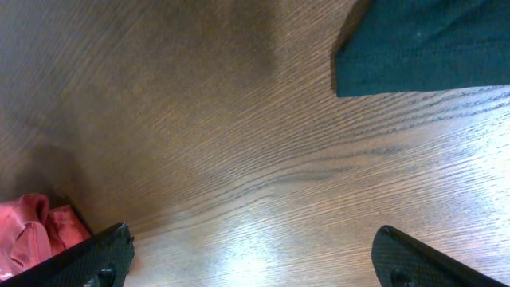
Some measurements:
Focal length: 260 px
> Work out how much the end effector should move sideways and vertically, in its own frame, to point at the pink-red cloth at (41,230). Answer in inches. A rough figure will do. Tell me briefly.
You'd move 10 in to the left and 6 in down.
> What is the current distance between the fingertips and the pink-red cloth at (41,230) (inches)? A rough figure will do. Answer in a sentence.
The gap between the jaw tips and the pink-red cloth at (41,230) is about 13 in.
